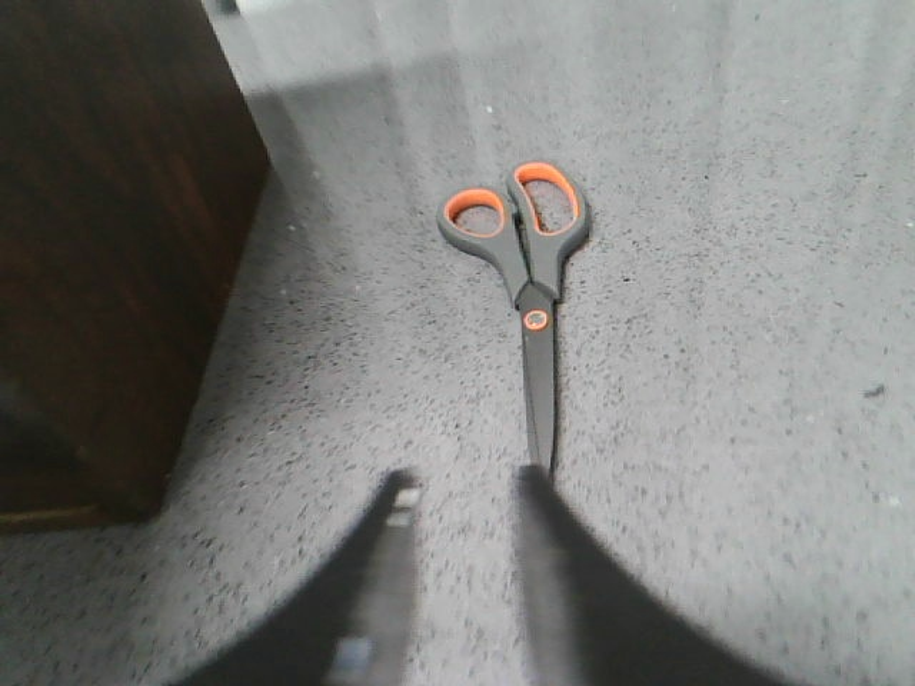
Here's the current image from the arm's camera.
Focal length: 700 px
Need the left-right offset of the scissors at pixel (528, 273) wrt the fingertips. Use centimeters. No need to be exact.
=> 3 centimeters right
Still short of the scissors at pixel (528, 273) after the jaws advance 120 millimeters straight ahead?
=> yes
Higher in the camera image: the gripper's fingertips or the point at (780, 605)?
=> the gripper's fingertips
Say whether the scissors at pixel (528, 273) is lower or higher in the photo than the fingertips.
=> higher
